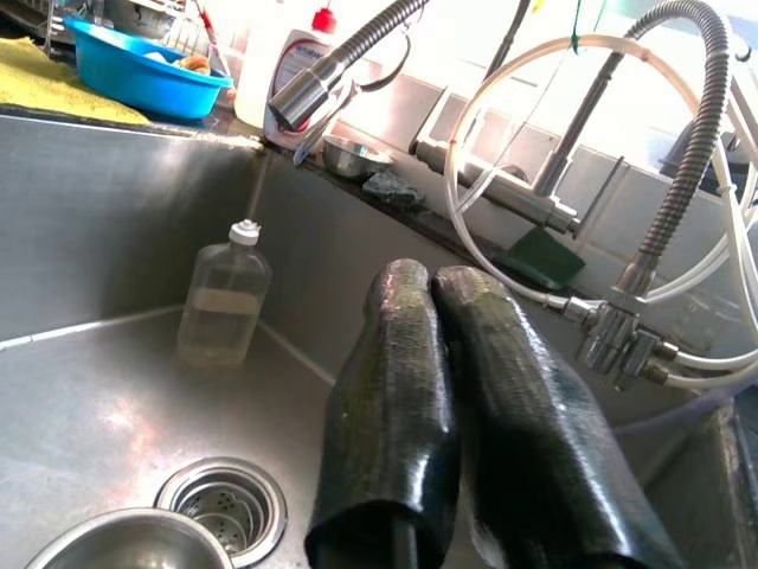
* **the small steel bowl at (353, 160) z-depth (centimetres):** 52.7
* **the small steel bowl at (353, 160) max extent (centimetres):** 7.4
